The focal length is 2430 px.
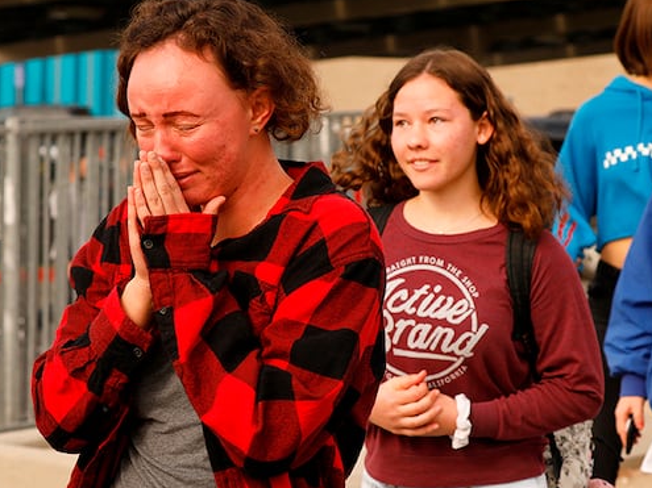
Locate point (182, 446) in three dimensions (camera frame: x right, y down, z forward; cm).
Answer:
(-24, 34, 404)

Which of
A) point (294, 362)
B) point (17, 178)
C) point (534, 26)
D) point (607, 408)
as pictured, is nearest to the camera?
point (294, 362)

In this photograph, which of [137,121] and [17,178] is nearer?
[137,121]

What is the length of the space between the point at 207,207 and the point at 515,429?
2.02 meters

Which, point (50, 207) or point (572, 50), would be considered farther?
point (572, 50)

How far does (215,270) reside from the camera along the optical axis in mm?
3992

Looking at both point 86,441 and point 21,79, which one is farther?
point 21,79

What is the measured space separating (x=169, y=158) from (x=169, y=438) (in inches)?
19.1

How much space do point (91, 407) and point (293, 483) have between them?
1.16 feet

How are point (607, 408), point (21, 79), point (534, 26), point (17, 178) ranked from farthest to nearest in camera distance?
point (21, 79) → point (534, 26) → point (17, 178) → point (607, 408)

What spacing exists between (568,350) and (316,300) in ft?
6.60

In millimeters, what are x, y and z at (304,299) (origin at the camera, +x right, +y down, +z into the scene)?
(-34, 88, 3885)

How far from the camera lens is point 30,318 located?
43.5ft

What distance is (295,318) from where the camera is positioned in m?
3.87

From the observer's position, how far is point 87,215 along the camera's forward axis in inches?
517

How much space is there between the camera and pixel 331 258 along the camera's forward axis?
3926 millimetres

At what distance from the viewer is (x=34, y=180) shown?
1331 centimetres

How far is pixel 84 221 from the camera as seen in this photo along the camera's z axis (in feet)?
43.2

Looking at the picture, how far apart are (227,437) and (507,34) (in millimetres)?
59339

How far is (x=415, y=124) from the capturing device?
6198 mm

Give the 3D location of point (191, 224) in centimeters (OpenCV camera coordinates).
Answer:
(-21, -3, 388)

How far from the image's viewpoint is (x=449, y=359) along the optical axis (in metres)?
5.88

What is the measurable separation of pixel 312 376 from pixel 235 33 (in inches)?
23.8
